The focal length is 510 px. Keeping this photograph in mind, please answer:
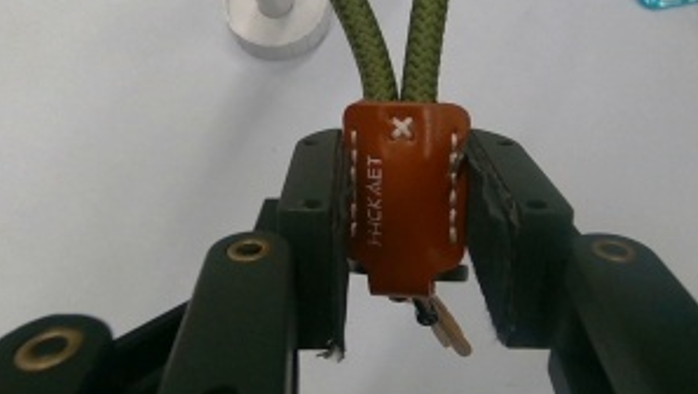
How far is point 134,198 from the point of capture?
27.5cm

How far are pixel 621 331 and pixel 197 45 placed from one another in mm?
279

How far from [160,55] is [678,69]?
0.291 metres

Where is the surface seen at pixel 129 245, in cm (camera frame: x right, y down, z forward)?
(-11.4, 2.5, 27.0)

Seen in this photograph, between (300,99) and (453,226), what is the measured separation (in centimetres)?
19.6

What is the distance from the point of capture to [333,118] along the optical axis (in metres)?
0.278

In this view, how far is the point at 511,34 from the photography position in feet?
0.922

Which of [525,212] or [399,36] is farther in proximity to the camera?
[399,36]

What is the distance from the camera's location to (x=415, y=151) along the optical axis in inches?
3.83

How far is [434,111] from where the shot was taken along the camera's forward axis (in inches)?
3.82

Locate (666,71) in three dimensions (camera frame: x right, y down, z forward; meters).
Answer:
(0.177, -0.070, 0.271)

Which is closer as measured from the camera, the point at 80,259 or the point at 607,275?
the point at 607,275

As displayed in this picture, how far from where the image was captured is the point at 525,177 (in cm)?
8.7

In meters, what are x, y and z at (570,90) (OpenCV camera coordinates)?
(0.122, -0.059, 0.273)

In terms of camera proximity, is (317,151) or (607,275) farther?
(317,151)

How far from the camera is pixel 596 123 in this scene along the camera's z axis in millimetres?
268

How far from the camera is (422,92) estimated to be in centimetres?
10.2

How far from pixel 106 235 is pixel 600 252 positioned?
25.7cm

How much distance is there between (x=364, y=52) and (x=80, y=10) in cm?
26.3

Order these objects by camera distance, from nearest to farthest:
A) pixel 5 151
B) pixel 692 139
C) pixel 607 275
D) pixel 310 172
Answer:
pixel 607 275
pixel 310 172
pixel 692 139
pixel 5 151

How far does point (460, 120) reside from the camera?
9.9 centimetres

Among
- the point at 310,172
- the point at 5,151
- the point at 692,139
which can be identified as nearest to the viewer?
the point at 310,172

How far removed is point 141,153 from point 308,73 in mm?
100
